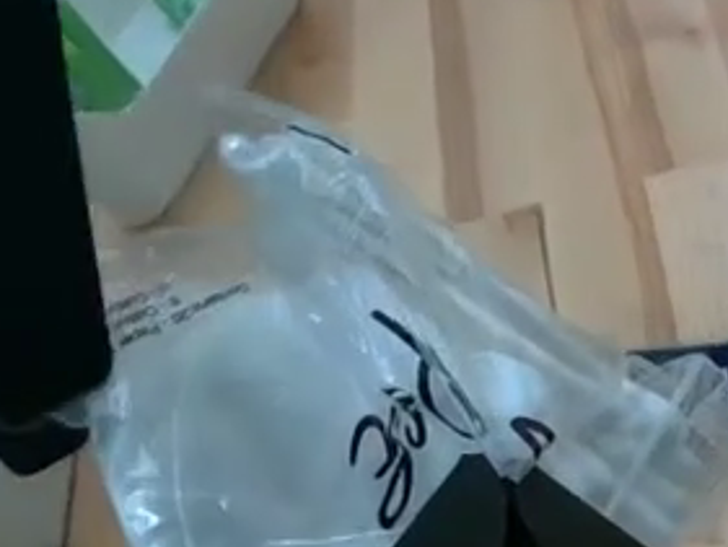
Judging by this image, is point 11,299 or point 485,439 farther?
point 485,439

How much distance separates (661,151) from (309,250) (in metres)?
0.259

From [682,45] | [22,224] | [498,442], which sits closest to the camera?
[22,224]

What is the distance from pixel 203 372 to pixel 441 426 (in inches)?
1.51

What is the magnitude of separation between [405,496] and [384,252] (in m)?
0.038

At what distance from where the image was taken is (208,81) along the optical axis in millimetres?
454

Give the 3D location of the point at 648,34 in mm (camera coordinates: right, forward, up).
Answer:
(132, 387, 109)

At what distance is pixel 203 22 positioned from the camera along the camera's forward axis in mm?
442

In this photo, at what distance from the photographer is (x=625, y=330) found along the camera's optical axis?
12.41 inches

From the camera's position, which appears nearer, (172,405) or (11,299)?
(11,299)

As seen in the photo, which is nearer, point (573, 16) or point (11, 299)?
point (11, 299)

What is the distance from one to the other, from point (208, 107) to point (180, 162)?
0.110 ft

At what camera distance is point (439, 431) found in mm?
120

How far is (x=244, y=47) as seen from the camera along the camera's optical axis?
47.1 cm

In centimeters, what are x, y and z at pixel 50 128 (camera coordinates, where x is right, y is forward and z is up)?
(-2.9, 8.1, 1.3)

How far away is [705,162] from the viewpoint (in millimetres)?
340

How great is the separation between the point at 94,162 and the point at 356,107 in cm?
13.1

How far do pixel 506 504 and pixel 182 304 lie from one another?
0.067 metres

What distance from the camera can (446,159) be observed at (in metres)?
0.397

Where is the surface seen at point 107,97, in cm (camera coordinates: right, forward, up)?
(-13.2, 45.4, 9.0)

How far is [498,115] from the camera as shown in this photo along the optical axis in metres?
0.398

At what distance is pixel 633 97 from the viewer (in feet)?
1.222

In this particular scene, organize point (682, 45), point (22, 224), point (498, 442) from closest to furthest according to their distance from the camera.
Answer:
point (22, 224) < point (498, 442) < point (682, 45)
